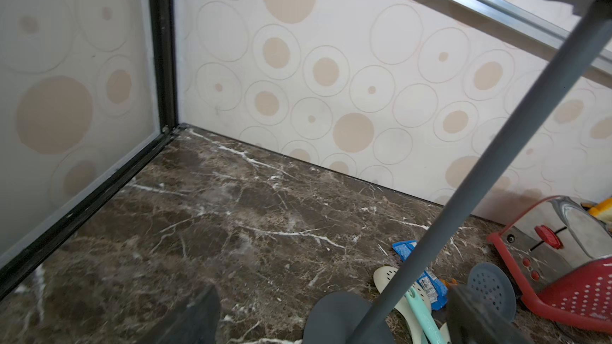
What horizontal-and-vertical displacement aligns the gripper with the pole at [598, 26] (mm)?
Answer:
Right: 150 mm, then up: 92 mm.
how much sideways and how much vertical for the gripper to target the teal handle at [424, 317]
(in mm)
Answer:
Right: 124 mm, then down: 226 mm.
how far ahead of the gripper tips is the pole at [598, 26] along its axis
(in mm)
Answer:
88 mm.
